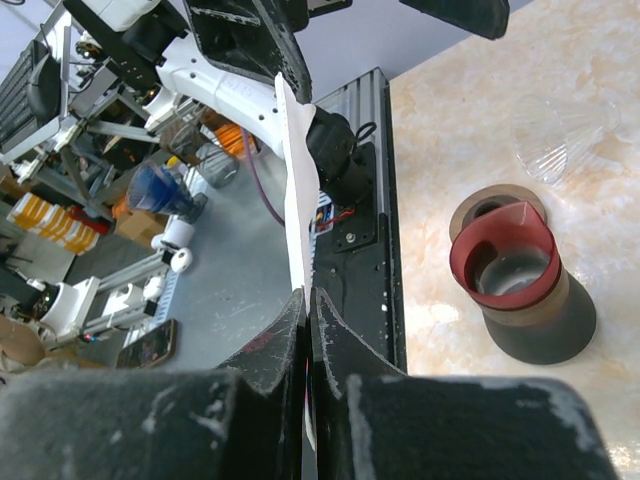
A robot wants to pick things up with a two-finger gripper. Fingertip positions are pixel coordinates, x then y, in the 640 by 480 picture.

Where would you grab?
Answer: [[456, 298], [572, 247]]

